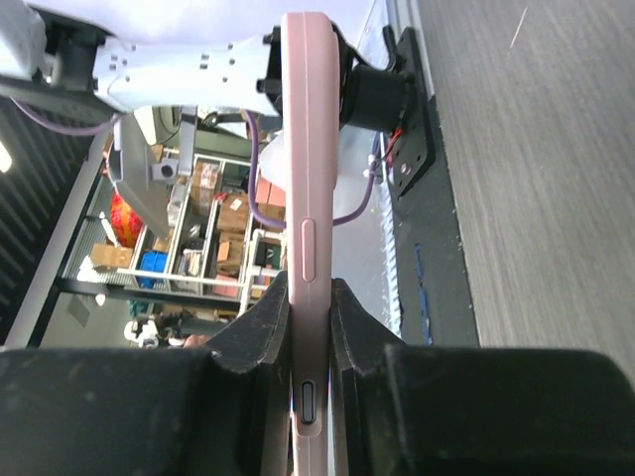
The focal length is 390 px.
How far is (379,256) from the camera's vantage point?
44.2cm

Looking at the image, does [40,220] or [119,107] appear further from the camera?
[40,220]

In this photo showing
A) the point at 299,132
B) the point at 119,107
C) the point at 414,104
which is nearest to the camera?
the point at 299,132

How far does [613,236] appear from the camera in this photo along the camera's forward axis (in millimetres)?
169

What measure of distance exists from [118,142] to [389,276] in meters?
0.462

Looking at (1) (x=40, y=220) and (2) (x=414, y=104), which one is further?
(1) (x=40, y=220)

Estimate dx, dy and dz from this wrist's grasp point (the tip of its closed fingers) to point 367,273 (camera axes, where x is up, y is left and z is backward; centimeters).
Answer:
(-2.5, -6.2, -32.3)

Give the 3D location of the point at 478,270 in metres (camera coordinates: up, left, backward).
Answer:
(-0.022, -0.108, -0.261)

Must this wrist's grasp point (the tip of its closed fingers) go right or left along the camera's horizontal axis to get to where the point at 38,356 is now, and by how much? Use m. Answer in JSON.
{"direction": "left", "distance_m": 0.022}

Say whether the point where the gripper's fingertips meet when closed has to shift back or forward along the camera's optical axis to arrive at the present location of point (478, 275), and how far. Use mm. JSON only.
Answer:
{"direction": "forward", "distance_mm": 111}

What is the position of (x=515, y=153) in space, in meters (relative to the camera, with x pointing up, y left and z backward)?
(0.053, -0.123, -0.242)

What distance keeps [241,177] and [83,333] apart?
2.292 meters

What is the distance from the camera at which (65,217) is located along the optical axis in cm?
401.7

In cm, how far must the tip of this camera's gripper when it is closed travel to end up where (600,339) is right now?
13.0

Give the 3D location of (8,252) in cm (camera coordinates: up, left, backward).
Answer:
(-13.2, 276.8, -342.4)

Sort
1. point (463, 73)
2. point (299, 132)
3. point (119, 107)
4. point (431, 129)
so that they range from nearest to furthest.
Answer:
1. point (299, 132)
2. point (463, 73)
3. point (431, 129)
4. point (119, 107)

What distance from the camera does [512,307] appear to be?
0.736 ft

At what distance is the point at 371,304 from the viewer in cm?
44.4

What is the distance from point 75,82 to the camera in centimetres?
39.4

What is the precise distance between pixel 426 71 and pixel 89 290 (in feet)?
14.109

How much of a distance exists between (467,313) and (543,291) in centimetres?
6.8

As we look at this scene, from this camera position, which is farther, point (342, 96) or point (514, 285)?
point (342, 96)

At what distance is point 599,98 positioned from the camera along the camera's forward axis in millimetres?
187

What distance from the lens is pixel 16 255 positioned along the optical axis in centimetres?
351.6

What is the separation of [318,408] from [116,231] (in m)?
4.109

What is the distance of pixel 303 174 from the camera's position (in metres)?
0.094

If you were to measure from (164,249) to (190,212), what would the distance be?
0.479 m
